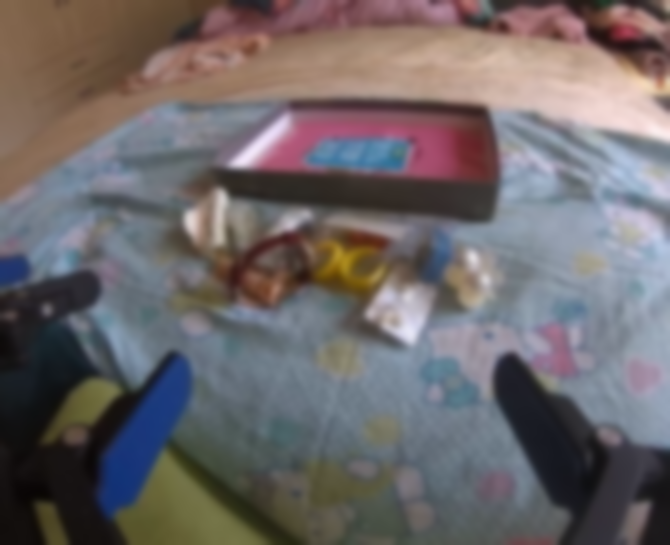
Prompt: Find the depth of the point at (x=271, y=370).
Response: Approx. 25.0 centimeters

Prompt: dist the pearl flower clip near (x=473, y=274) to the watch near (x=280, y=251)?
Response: Approx. 15.2 centimeters

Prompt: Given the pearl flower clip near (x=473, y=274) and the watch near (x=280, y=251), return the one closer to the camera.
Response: The pearl flower clip

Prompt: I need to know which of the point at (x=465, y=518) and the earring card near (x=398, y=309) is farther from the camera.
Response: The earring card near (x=398, y=309)

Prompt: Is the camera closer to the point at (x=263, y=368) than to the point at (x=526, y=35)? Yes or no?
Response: Yes

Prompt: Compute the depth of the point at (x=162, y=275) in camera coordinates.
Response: Approx. 32.6 centimeters

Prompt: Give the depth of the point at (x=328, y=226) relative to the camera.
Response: Approx. 31.3 centimeters

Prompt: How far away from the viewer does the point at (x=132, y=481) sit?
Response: Approx. 7.2 centimeters

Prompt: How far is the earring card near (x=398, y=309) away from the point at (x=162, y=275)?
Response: Approx. 22.0 centimeters

